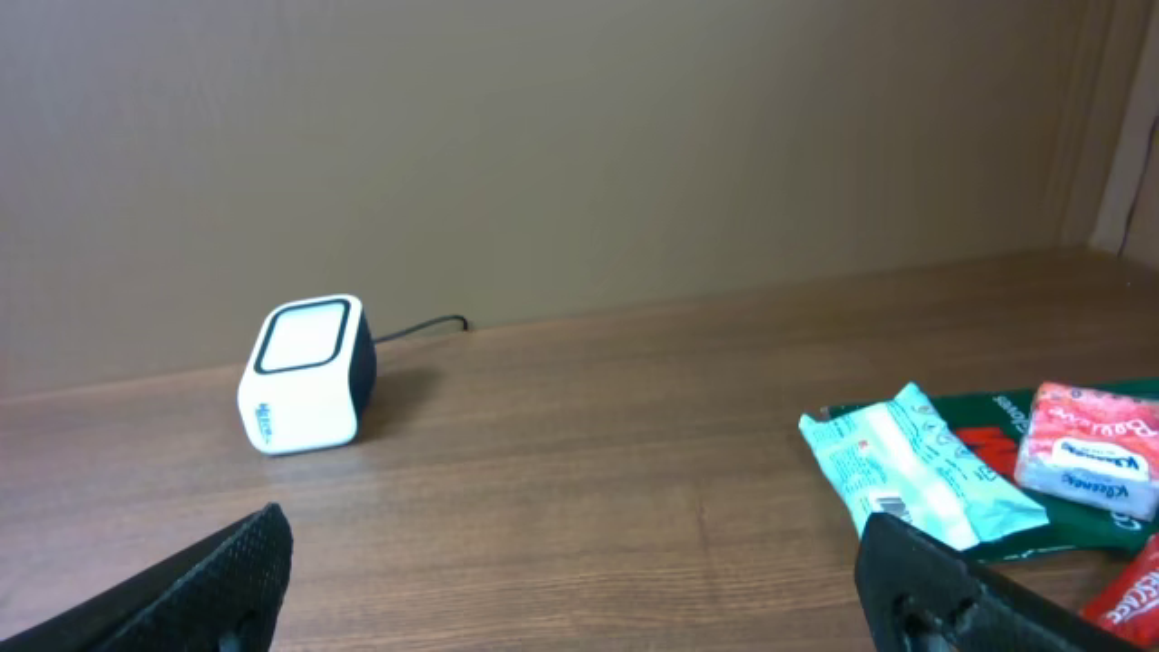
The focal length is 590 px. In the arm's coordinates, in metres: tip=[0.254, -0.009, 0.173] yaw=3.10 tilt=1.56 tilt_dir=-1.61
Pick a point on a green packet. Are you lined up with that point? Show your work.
Green packet: at (987, 415)
Spot straight below the gripper: below the image
Gap right in the image ≈ 0.247 m
Gap up in the image ≈ 0.251 m
Image right, in the arm's axes = (cos(yaw), sin(yaw)) = (cos(3.10), sin(3.10)) = (-0.999, 0.042)
Image up, in the arm's axes = (-sin(yaw), cos(yaw)) = (-0.042, -0.999)
Move = gap right · image right + gap up · image up = 0.247 · (-0.999, 0.042) + 0.251 · (-0.042, -0.999) = (-0.257, -0.240) m
New position = tip + move = (0.254, -0.009) + (-0.257, -0.240) = (-0.003, -0.249) m
Length of the move = √((-0.257)² + (-0.240)²) = 0.352 m
Lined up (within 0.02 m)? 0.352 ≥ 0.02, so no
